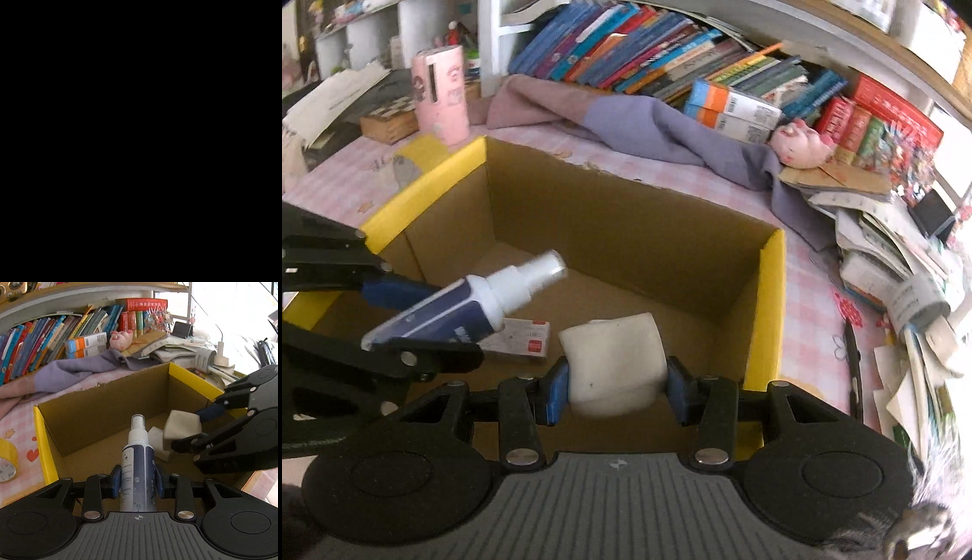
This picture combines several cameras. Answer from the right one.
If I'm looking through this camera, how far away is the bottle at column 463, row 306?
14.1 cm

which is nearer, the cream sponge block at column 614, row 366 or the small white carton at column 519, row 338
the cream sponge block

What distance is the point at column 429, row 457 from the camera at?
5.1 cm

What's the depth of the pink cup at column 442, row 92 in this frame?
36.2 cm

